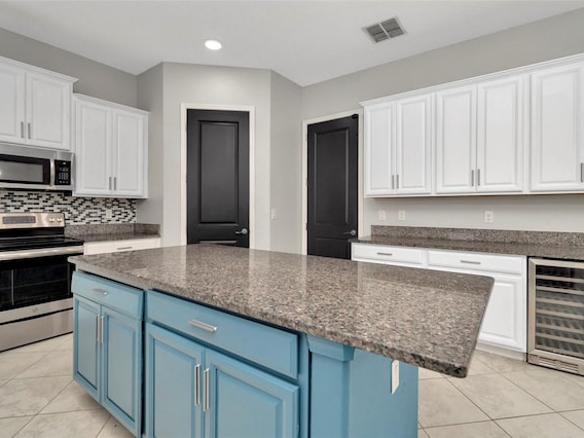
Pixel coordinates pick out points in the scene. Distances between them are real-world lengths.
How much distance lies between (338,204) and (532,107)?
2.10 metres

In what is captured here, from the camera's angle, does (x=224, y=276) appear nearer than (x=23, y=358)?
Yes

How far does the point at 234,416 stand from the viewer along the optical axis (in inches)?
42.4

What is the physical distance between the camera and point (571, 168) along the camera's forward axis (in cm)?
240

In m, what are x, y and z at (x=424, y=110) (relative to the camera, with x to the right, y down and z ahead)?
(1.28, -1.05, 3.08)

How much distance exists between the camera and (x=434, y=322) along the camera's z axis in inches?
32.4

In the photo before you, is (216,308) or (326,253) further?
(326,253)

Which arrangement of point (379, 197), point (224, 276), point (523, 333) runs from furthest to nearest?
point (379, 197) > point (523, 333) > point (224, 276)

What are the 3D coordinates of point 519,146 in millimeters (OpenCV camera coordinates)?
(1879, -598, 2607)

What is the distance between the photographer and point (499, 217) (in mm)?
2954

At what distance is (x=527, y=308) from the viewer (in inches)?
93.3

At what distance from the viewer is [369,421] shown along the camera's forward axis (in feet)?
3.14

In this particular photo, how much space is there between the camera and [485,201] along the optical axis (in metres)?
3.02

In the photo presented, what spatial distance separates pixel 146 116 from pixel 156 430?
3495 millimetres

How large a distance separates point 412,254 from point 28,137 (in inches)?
143

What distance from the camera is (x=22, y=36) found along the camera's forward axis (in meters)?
3.19

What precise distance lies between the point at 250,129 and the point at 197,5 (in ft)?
4.46

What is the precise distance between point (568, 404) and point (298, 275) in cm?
194

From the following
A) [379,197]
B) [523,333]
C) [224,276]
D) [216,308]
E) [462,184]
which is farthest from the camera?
[379,197]

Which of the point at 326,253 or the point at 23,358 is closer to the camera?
the point at 23,358

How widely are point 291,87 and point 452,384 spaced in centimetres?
365

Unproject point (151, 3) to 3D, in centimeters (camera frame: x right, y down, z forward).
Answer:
(-116, -178, 269)

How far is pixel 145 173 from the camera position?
391 centimetres
